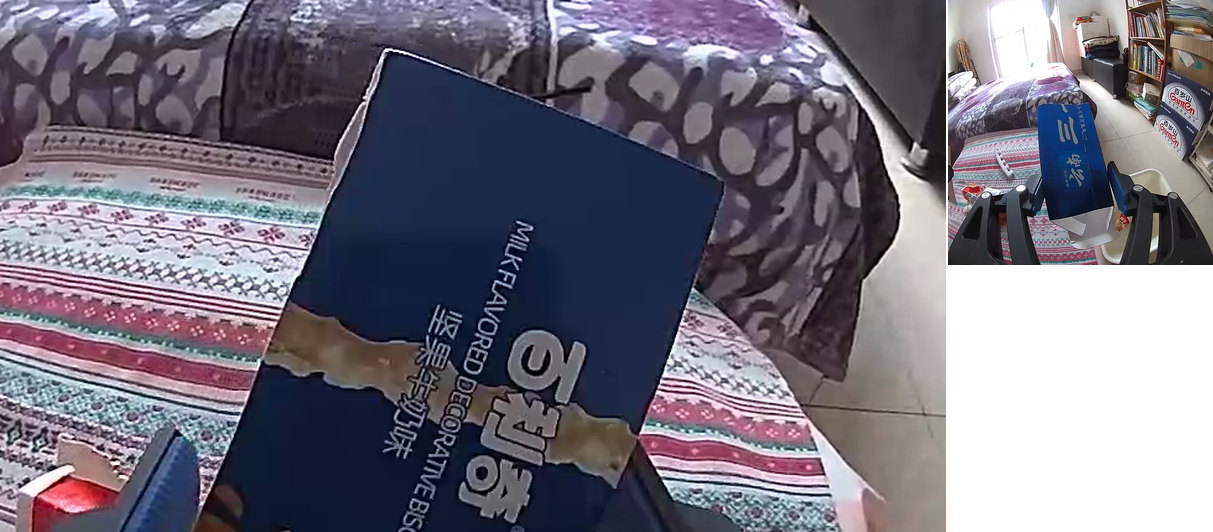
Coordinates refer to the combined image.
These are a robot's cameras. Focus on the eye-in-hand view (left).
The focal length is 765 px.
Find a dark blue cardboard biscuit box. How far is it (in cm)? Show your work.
Location: (473, 414)
Opposite edges: (254, 376), (608, 514)
Size in the image = sqrt((608 - 254)^2 + (514 - 376)^2) = 380 px
Physical size ≈ 5.3 cm
Distance = focal length * physical size / size in the image = 765 * 5.3 / 380 = 10.7 cm
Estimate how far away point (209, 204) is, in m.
0.536
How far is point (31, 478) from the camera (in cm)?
35.1
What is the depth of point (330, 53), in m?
0.592
